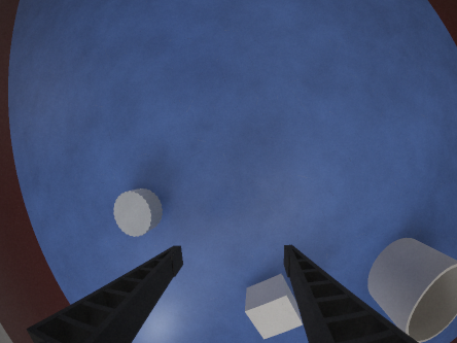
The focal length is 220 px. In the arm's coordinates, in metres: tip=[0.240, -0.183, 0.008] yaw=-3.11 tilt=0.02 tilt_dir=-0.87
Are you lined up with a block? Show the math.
Block: pixel (271, 307)
Going straight down, the gripper lands at: (239, 229)
Offset right in the picture ≈ 0.029 m
Offset up in the picture ≈ -0.061 m
Picture right, in the arm's axes = (cos(yaw), sin(yaw)) = (cos(-3.11), sin(-3.11)) = (-1.000, -0.032)
Picture up, in the arm's axes = (-sin(yaw), cos(yaw)) = (0.032, -1.000)
Move = offset right · picture right + offset up · picture up = 0.029 · (-1.000, -0.032) + (-0.061) · (0.032, -1.000) = (-0.031, 0.060) m
Target = tip + move = (0.240, -0.183) + (-0.031, 0.060) = (0.209, -0.123) m
Distance to move = √((-0.031)² + 0.060²) = 0.068 m
Lined up (within 0.02 m)? 0.068 ≥ 0.02, so no
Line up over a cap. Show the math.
Cap: pixel (137, 211)
Going straight down, the gripper lands at: (239, 229)
Offset right in the picture ≈ -0.090 m
Offset up in the picture ≈ 0.023 m
Picture right, in the arm's axes = (cos(yaw), sin(yaw)) = (cos(-3.11), sin(-3.11)) = (-1.000, -0.032)
Picture up, in the arm's axes = (-sin(yaw), cos(yaw)) = (0.032, -1.000)
Move = offset right · picture right + offset up · picture up = -0.090 · (-1.000, -0.032) + 0.023 · (0.032, -1.000) = (0.091, -0.020) m
Target = tip + move = (0.240, -0.183) + (0.091, -0.020) = (0.331, -0.203) m
Distance to move = √(0.091² + (-0.020)²) = 0.093 m
Already lined up (within 0.02 m)? 0.093 ≥ 0.02, so no
